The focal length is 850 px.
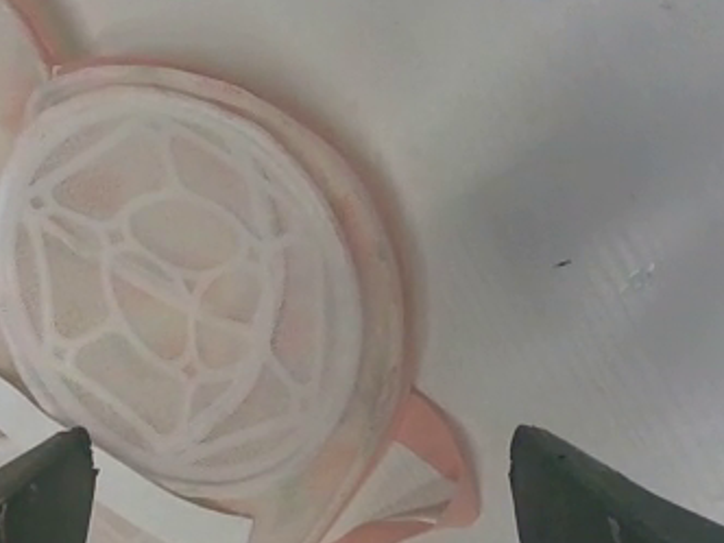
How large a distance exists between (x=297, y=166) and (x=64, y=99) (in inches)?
3.52

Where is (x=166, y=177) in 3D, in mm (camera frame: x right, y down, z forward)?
(-69, -33, 301)

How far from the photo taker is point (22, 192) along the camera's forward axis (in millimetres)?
318

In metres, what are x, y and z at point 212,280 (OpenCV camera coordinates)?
(-0.054, 0.003, 0.304)

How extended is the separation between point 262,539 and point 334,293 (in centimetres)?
10.5

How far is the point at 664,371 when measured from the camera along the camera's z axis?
9.75 inches

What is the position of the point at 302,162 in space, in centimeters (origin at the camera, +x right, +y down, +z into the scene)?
(-2.0, -3.5, 27.6)

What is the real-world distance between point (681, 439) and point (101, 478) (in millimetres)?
217

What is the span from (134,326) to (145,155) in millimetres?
67

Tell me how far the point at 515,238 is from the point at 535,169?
21mm

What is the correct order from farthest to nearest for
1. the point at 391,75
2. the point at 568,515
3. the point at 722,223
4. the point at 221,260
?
the point at 221,260 → the point at 391,75 → the point at 722,223 → the point at 568,515

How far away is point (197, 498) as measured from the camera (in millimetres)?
326

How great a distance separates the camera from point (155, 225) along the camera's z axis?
309mm

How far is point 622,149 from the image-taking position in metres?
0.241

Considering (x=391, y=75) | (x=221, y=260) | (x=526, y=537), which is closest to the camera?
(x=526, y=537)

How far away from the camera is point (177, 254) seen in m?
0.308

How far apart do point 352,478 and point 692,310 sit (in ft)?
0.413

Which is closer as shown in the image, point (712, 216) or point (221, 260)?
point (712, 216)

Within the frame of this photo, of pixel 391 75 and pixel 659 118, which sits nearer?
pixel 659 118

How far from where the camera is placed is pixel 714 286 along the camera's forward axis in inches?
9.38

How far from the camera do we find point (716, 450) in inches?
9.67

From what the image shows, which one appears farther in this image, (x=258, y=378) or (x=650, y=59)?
(x=258, y=378)

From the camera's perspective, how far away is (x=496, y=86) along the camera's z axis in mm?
252
